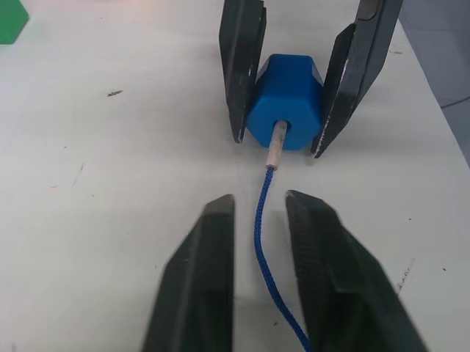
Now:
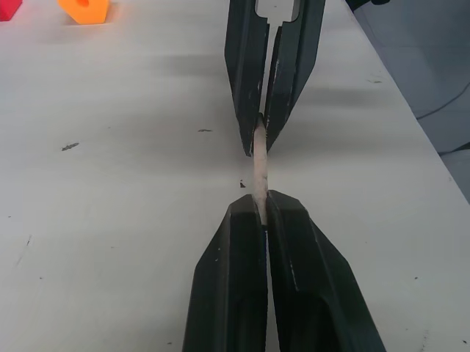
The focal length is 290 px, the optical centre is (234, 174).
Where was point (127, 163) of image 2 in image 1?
[165, 110]
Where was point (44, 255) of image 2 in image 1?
[96, 179]
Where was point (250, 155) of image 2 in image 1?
moved
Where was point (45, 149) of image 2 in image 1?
[93, 95]
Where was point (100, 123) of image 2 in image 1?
[141, 75]
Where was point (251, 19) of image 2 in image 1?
moved
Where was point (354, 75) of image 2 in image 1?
hidden
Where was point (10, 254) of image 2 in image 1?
[68, 176]
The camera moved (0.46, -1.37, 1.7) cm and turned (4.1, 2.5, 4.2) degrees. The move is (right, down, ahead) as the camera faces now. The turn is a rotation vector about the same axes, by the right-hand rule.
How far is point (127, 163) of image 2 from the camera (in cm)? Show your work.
Same point in image 1: (165, 110)
Lens distortion: small
With the camera's turn undone = (165, 110) rotated by (-4.1, -2.5, -4.2) degrees = (149, 136)
Disparity in y = 136 − 163 = -27 px
Pixels from centre = 136 − 174 = -38 px
Depth = (focal length × move down − pixels from centre × move ahead) / disparity = (290 × (-1.37) − (-38) × 1.7) / (-27) = (-397.3 − (-64.6)) / (-27) = -332.7 / (-27) = 12.3 cm
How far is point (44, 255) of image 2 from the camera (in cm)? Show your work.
Same point in image 1: (96, 179)
Lens distortion: small
With the camera's turn undone = (96, 179) rotated by (-4.1, -2.5, -4.2) degrees = (81, 211)
Disparity in y = 211 − 255 = -44 px
Pixels from centre = 211 − 174 = 37 px
Depth = (focal length × move down − pixels from centre × move ahead) / disparity = (290 × (-1.37) − 37 × 1.7) / (-44) = (-397.3 − 62.9) / (-44) = -460.2 / (-44) = 10.5 cm
